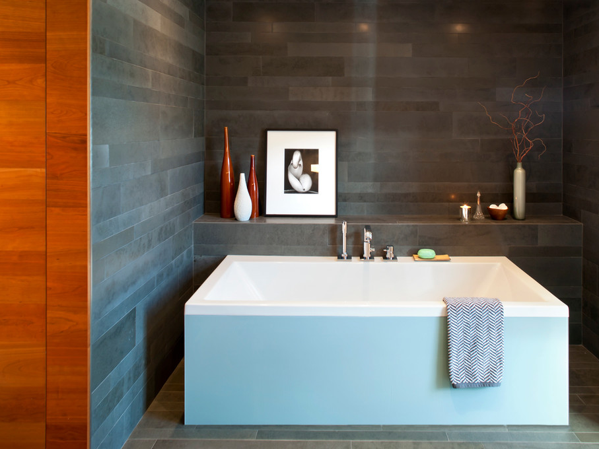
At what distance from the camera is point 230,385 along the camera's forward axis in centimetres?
298

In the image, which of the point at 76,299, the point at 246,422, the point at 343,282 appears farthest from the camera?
the point at 343,282

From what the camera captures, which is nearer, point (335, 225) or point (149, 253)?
point (149, 253)

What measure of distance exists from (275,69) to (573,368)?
2.79 meters

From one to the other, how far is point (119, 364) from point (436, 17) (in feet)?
10.4

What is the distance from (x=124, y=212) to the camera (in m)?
2.79

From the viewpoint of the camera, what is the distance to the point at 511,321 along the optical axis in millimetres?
2940

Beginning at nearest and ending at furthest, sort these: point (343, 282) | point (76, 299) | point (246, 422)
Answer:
1. point (76, 299)
2. point (246, 422)
3. point (343, 282)

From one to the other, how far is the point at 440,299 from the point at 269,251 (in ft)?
3.82

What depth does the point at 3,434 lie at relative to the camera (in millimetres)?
2481

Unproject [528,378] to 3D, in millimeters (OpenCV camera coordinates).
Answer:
(1102, 738, 2950)

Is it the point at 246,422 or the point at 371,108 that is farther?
the point at 371,108

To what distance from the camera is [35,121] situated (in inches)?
93.5

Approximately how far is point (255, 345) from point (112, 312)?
696mm

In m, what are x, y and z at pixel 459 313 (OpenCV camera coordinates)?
(0.76, 0.42, 2.91)

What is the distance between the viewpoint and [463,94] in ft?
14.3

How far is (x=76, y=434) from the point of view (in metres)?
2.47

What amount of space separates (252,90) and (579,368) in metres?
2.83

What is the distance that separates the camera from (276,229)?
13.5 ft

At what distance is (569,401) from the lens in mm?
3352

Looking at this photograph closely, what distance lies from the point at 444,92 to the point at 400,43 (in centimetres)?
46

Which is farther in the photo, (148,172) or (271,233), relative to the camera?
(271,233)

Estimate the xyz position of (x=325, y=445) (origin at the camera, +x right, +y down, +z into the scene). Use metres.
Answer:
(0.12, 1.03, 2.85)
